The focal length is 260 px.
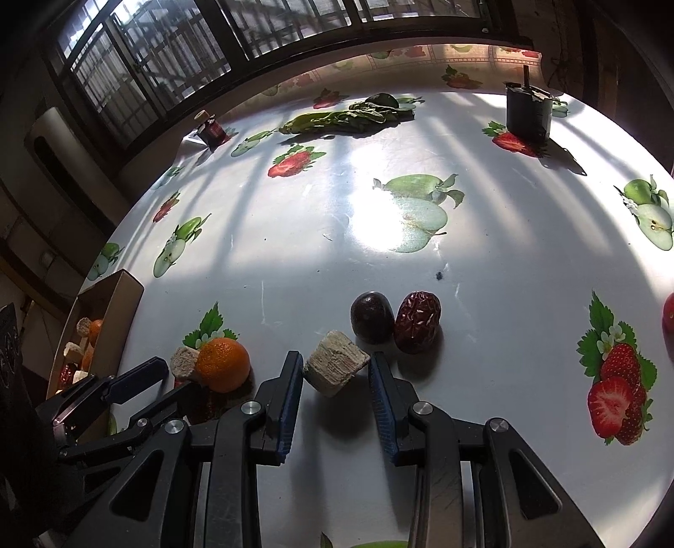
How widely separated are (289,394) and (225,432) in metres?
0.028

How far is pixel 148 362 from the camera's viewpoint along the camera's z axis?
151 mm

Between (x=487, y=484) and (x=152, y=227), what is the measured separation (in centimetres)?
49.0

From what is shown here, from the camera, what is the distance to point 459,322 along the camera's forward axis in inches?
4.85

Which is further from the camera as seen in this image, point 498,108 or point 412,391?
point 498,108

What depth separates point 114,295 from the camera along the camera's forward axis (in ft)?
0.664

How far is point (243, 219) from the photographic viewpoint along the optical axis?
9.49 inches

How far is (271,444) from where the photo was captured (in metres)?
0.064

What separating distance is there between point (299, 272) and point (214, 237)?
12.6 centimetres

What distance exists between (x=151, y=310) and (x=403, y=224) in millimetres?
251

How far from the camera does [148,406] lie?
0.349 feet

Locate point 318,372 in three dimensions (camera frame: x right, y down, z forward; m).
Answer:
(-0.006, 0.034, 0.105)

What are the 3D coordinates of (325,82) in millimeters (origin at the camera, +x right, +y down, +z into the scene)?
(-16, -435, 412)

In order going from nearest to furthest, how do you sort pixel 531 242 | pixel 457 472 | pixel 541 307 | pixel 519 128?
pixel 457 472 < pixel 541 307 < pixel 531 242 < pixel 519 128

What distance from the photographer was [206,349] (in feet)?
0.438

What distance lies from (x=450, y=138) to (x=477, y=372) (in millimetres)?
237

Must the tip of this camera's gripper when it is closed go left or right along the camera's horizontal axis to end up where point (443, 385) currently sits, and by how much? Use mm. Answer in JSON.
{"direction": "right", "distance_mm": 51}

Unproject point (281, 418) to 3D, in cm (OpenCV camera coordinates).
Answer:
(-1.6, 3.9, 7.2)

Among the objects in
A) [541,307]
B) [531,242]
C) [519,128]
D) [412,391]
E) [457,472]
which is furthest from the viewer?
[519,128]

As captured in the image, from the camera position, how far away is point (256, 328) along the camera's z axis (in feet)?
0.533

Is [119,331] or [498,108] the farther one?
[498,108]

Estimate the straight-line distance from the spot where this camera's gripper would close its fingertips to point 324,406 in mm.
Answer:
24

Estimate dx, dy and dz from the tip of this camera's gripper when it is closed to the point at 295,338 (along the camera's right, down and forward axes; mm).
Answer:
(-23, -9, 20)

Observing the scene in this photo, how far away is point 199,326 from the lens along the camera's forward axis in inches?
7.14

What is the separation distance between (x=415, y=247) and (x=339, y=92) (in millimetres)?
454

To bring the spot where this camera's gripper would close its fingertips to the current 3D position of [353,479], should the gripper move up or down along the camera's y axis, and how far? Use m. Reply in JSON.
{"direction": "down", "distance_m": 0.051}

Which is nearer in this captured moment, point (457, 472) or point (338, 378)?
point (457, 472)
